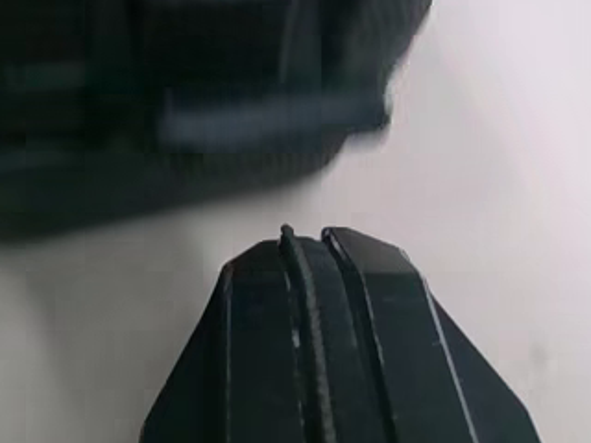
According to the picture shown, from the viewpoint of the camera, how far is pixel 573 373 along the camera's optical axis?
0.119 meters

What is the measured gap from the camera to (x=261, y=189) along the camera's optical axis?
4.86 inches

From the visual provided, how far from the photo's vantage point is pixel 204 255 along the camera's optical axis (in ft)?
0.367

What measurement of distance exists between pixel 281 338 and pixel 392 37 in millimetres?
39

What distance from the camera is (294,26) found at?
0.259ft

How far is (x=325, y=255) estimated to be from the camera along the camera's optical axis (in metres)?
0.081

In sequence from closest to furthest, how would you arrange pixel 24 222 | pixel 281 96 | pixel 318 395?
1. pixel 318 395
2. pixel 281 96
3. pixel 24 222

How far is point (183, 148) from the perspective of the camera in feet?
0.248

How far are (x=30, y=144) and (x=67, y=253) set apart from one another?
3.0 centimetres

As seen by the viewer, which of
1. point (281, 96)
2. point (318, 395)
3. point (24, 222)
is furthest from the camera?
point (24, 222)

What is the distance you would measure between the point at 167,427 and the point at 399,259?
0.108ft

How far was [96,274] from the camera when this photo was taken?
105 millimetres

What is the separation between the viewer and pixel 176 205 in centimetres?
11.6

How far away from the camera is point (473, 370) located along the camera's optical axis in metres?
0.066

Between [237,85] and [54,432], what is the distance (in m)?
0.049

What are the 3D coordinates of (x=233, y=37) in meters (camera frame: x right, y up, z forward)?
(-0.006, 0.019, 0.075)

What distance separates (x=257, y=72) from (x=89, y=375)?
1.85 inches

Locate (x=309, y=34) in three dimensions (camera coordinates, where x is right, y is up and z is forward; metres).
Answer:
(0.001, 0.021, 0.081)

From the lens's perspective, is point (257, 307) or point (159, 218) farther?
point (159, 218)

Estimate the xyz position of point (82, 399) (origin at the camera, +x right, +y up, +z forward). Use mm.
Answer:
(-28, -23, 93)

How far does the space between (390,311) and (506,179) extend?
3.29 inches

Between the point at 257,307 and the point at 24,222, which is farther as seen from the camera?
the point at 24,222
